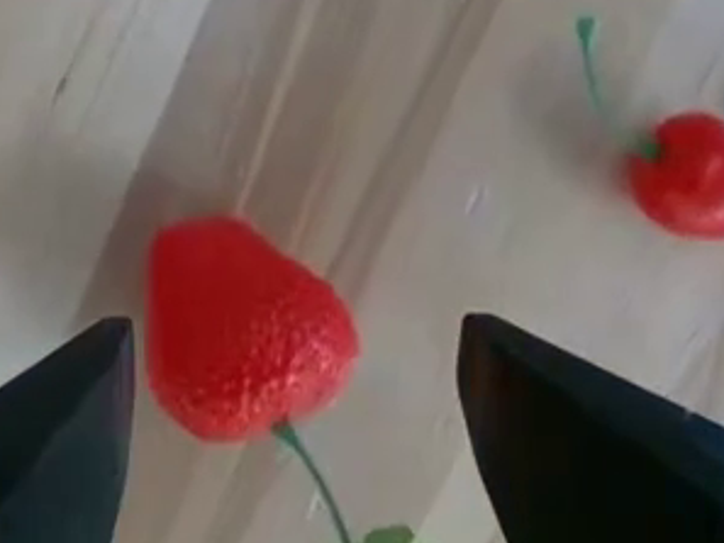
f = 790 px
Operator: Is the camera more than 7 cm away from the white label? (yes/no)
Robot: White label not visible.
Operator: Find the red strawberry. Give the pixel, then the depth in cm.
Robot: (249, 332), 13.2 cm
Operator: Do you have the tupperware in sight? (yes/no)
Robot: No.
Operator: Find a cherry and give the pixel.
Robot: (700, 174)
